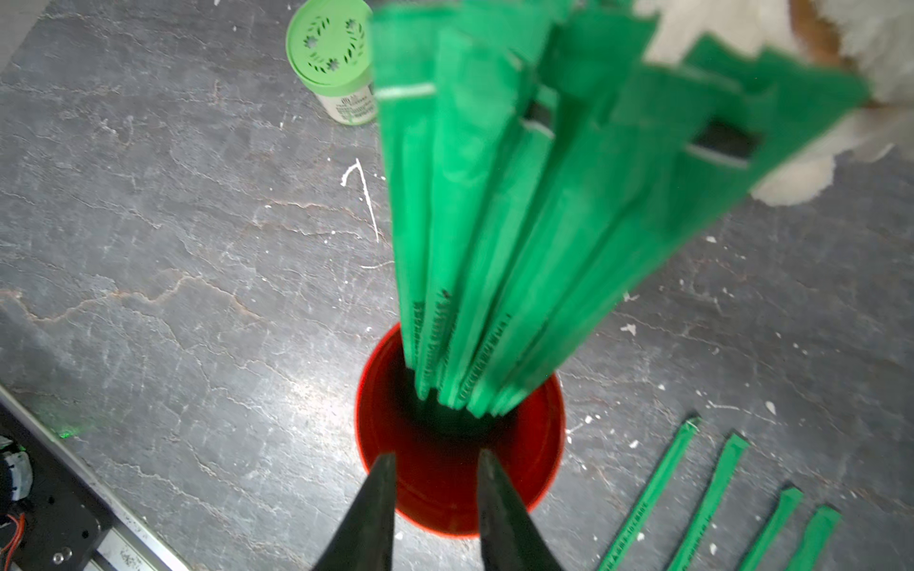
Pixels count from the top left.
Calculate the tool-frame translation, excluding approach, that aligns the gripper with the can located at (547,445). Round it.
Right by 0.05 metres and down by 0.04 metres.
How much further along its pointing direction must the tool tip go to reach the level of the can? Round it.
Around 0.04 metres.
